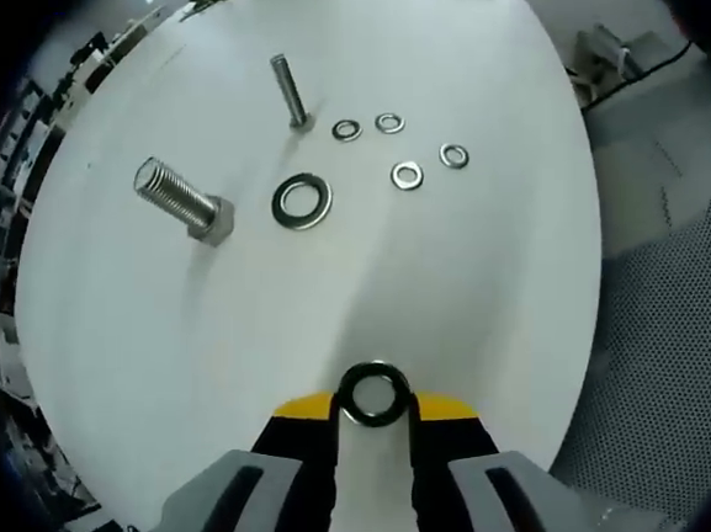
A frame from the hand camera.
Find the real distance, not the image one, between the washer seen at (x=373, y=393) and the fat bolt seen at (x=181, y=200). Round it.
14 centimeters
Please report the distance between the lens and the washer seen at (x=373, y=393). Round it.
12 centimeters
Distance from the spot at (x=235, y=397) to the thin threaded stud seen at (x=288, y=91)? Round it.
18 centimeters
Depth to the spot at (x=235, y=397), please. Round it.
12 centimeters
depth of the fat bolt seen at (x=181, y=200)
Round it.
11 centimeters
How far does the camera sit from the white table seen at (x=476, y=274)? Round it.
13 centimeters
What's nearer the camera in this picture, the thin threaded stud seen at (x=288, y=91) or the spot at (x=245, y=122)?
The thin threaded stud seen at (x=288, y=91)
